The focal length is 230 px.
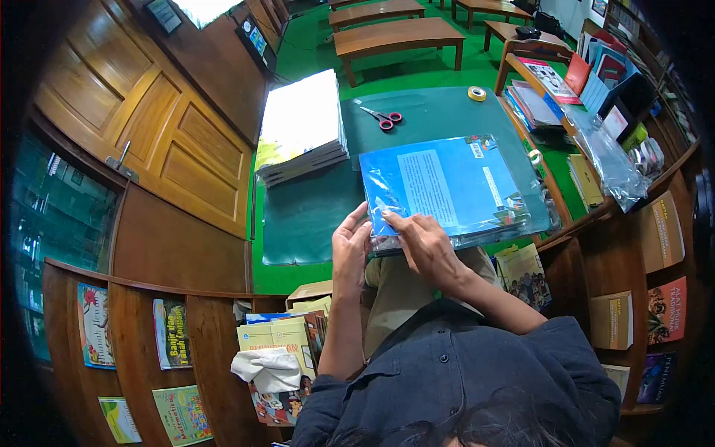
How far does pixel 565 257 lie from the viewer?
622 millimetres

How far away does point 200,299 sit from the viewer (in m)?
0.60

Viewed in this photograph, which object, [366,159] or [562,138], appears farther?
[562,138]

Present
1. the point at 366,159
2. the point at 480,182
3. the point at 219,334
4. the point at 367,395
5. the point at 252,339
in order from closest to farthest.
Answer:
the point at 367,395 → the point at 480,182 → the point at 366,159 → the point at 252,339 → the point at 219,334

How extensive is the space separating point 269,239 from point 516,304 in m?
0.48

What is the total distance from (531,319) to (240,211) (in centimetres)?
148.5

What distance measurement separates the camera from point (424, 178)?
414mm

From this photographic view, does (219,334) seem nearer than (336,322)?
No

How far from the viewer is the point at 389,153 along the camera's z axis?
0.44 meters

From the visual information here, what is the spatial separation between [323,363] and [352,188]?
1.102ft

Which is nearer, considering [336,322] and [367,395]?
[367,395]

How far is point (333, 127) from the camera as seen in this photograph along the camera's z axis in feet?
1.42

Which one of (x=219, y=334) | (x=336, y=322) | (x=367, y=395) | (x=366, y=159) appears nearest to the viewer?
(x=367, y=395)

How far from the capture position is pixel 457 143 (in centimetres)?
42.3

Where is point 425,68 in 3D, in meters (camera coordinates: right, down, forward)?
(0.490, -1.197, 1.381)

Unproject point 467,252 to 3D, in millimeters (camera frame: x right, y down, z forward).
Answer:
(275, 68, 547)

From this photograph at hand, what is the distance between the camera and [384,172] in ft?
1.42

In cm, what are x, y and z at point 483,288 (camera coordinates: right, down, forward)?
(18.3, 9.3, 29.6)

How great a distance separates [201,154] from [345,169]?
1.00m

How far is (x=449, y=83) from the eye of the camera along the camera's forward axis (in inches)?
54.89

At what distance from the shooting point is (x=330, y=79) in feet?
1.63

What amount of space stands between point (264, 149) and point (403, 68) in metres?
1.42

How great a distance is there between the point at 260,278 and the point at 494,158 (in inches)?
49.73
